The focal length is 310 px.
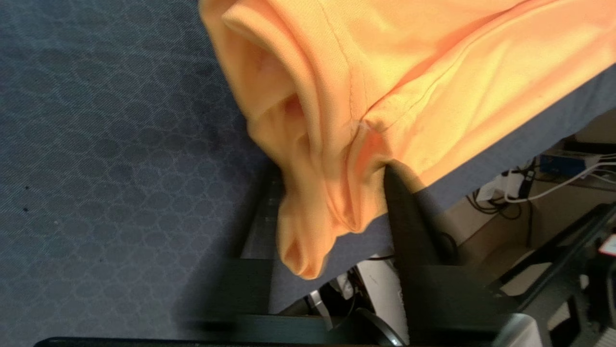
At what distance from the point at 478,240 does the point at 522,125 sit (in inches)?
37.80

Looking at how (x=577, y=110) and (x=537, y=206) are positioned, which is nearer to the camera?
(x=577, y=110)

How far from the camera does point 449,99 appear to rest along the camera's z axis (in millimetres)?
145

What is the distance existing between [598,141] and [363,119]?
1.251m

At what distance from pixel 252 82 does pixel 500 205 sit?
1165 millimetres

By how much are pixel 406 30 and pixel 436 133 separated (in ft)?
0.159

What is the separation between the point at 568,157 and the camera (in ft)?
3.331

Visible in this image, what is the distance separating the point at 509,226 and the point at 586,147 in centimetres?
34.5

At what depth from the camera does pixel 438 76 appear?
136 millimetres

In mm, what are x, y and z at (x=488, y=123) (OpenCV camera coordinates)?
(96, -28, 166)

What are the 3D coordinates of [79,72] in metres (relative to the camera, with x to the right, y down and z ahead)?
(-0.075, -0.033, 0.102)

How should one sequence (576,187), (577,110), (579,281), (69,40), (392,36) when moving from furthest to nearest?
1. (576,187)
2. (579,281)
3. (577,110)
4. (392,36)
5. (69,40)

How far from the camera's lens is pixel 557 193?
106.1 cm

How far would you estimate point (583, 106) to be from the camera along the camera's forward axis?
0.822 ft

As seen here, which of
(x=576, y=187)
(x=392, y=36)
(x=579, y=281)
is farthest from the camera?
(x=576, y=187)

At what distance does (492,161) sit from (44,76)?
251mm

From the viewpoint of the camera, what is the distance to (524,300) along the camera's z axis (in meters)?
0.298

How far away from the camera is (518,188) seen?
1.029 m

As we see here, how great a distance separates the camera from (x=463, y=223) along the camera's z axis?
3.303 feet

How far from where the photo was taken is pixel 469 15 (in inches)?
5.39

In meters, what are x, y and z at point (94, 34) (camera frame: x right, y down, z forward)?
(-0.069, -0.045, 0.101)

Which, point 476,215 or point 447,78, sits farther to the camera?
point 476,215

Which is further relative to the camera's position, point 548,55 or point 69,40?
point 548,55
